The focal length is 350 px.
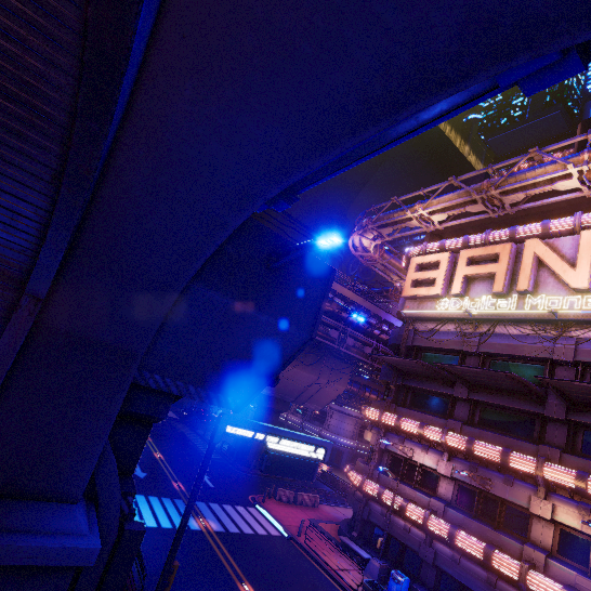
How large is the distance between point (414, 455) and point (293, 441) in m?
12.9

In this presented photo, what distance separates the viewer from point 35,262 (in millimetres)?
7529

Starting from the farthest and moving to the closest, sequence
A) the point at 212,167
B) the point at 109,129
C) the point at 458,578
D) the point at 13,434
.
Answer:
the point at 458,578 > the point at 13,434 > the point at 212,167 > the point at 109,129

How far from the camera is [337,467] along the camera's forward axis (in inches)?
2041

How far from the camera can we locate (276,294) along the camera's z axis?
37.4 ft

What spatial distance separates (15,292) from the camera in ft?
25.4

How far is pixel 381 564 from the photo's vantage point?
19.8 metres

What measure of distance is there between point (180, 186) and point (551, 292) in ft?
67.5

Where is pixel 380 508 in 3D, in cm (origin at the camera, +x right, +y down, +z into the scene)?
(564, 1416, 2262)

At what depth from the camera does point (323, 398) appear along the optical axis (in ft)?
130

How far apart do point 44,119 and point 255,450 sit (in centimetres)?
3605

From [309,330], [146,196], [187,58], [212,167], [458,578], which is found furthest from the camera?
[458,578]

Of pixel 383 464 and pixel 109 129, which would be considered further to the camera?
pixel 383 464

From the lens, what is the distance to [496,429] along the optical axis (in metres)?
19.9

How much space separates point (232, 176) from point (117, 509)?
407 inches

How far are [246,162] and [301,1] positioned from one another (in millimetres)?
2664

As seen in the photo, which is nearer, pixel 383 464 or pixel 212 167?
pixel 212 167

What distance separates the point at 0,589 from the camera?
23.4ft

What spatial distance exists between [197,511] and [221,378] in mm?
14184

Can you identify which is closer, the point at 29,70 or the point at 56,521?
the point at 29,70

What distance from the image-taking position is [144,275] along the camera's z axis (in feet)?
27.5

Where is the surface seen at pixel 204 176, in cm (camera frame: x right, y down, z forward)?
(-161, -208, 617)

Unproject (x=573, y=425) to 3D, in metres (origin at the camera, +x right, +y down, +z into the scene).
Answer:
(13.61, 6.41, 16.88)
